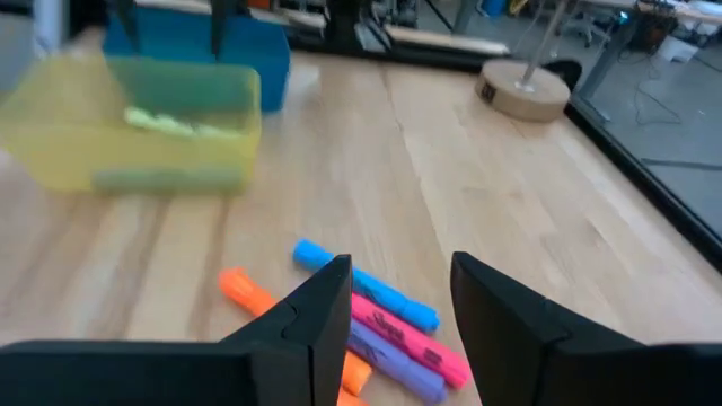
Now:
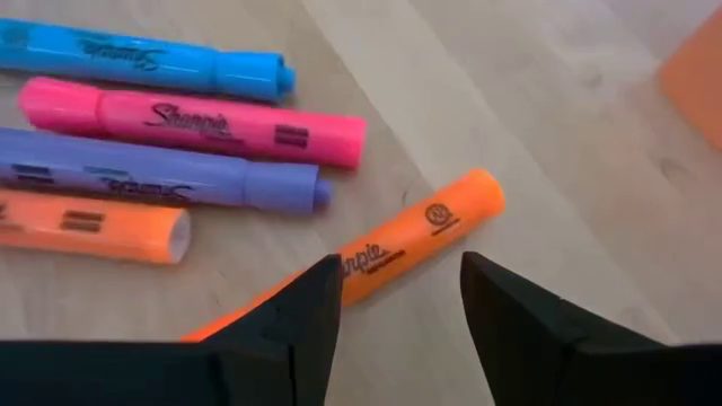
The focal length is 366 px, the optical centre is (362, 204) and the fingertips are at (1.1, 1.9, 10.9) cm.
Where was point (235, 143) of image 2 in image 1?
[403, 347]
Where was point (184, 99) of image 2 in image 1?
[385, 313]
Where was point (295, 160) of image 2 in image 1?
[431, 368]
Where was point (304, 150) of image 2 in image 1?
[437, 367]
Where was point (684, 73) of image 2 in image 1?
out of view
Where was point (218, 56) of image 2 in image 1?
[407, 303]
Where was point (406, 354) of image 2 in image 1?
out of view
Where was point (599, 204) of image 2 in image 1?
out of view
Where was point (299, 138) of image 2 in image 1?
[436, 359]
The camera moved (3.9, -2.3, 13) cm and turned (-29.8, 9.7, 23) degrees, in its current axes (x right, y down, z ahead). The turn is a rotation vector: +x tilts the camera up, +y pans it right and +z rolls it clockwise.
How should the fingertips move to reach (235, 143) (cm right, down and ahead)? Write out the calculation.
In image 1: (403, 347)
Lens distortion: small
Without the rotation = (403, 347) rotated by (29.8, -9.7, -23) degrees = (353, 140)
Parallax in x = 353 - 235 = 118 px
Pixels from centre = 353 - 362 = -9 px
Depth = (focal length * move right - pixels from centre * move ahead) / parallax = (366 * 3.9 - (-9) * 13) / 118 = (1427.4 - (-117)) / 118 = 1544.4 / 118 = 13.1 cm
Right of the camera = (x - centre x) * depth / focal length = (235 - 362) * 13.1 / 366 = -4.5 cm
Down from the camera = (y - centre y) * depth / focal length = (143 - 204) * 13.1 / 366 = -2.2 cm
Offset = (right, down, depth) - fingertips = (-4.5, -2.2, 13.1) - (1.1, 1.9, 10.9) = (-5.6, -4.1, 2.2) cm
Between the fingers? no
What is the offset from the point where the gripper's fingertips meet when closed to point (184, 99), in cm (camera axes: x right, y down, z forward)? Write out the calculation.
In image 1: (385, 313)
Lens distortion: small
Without the rotation = (385, 313) rotated by (29.8, -9.7, -23) degrees = (325, 118)
Parallax in x = 325 - 184 = 141 px
Pixels from centre = 325 - 362 = -37 px
Depth = (focal length * move right - pixels from centre * move ahead) / parallax = (366 * 3.9 - (-37) * 13) / 141 = (1427.4 - (-481)) / 141 = 1908.4 / 141 = 13.5 cm
Right of the camera = (x - centre x) * depth / focal length = (184 - 362) * 13.5 / 366 = -6.6 cm
Down from the camera = (y - centre y) * depth / focal length = (99 - 204) * 13.5 / 366 = -3.9 cm
Offset = (right, down, depth) - fingertips = (-6.6, -3.9, 13.5) - (1.1, 1.9, 10.9) = (-7.7, -5.8, 2.6) cm
Between the fingers? no
